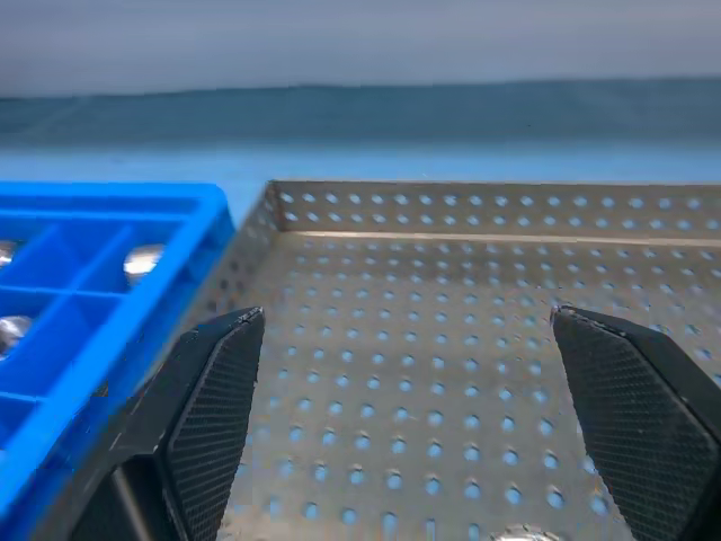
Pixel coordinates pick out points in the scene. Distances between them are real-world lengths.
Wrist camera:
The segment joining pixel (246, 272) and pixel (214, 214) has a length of 4.6 cm.
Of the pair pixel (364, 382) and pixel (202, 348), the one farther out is pixel (364, 382).
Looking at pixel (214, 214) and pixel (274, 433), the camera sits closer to pixel (274, 433).
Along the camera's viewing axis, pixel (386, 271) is 29.9 cm out.
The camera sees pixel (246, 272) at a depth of 29.0 cm.
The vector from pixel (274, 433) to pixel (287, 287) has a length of 10.4 cm.
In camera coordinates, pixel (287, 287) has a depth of 29.3 cm.
